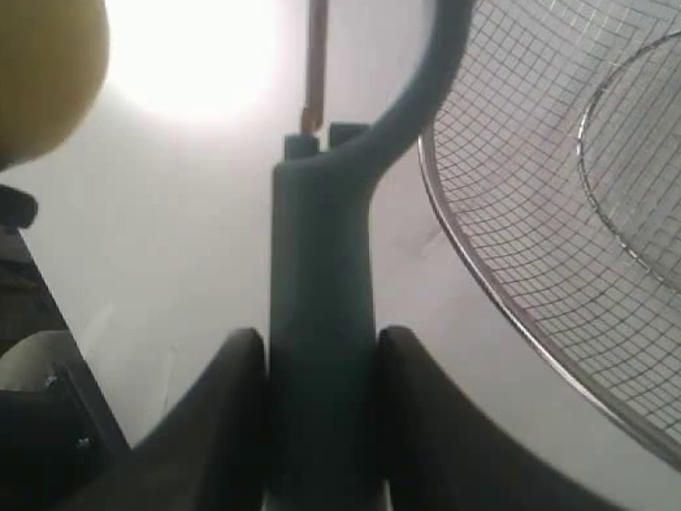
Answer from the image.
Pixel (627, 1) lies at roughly 29.0 cm from the camera.
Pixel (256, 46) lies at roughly 49.0 cm from the camera.
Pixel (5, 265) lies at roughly 154.6 cm from the camera.
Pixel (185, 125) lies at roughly 52.3 cm from the camera.
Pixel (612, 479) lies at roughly 26.1 cm from the camera.
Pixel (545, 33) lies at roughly 30.0 cm from the camera.
